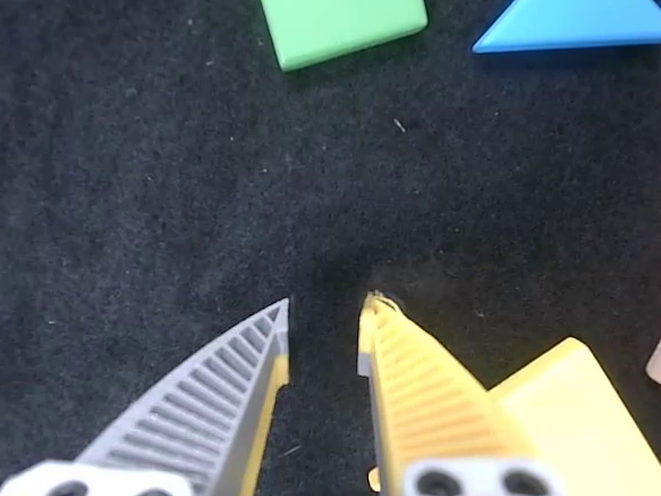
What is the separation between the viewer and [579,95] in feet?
0.449

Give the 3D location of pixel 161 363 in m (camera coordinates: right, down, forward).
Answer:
(-0.050, 0.034, 0.152)

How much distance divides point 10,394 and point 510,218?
15.6 centimetres

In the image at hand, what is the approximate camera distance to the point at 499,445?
8.7 centimetres

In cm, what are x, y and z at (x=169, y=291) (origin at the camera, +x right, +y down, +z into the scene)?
(-4.6, 1.2, 14.8)

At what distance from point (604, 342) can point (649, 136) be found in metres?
0.057

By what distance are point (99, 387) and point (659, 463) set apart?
0.542ft

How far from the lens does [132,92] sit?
5.53 inches

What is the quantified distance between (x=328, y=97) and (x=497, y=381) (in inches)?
3.67

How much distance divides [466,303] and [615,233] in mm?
44

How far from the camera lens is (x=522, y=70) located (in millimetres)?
137

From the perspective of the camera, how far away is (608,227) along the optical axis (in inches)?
5.54

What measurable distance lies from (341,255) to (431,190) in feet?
0.101

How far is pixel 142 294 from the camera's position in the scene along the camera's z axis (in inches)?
5.85

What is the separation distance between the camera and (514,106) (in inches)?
5.42

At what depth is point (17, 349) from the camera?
0.503 feet

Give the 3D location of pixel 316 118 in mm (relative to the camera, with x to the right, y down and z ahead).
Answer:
(-4, -35, 140)

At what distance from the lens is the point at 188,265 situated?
14.7 centimetres
